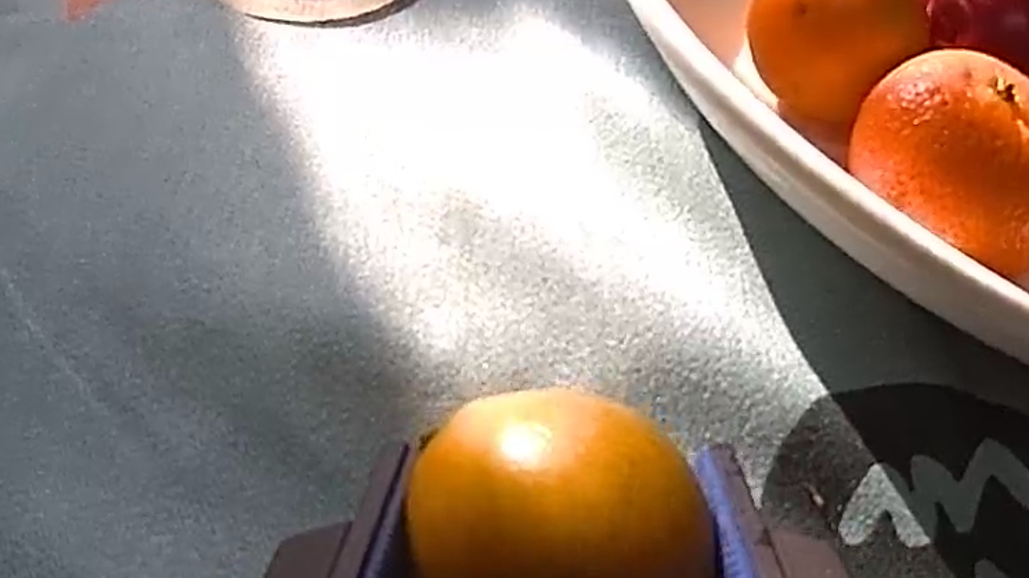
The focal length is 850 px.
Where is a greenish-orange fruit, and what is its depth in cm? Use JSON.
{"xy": [558, 530], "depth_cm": 9.3}
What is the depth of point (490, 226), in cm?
15.8
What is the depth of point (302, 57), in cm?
18.5
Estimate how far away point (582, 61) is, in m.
0.19
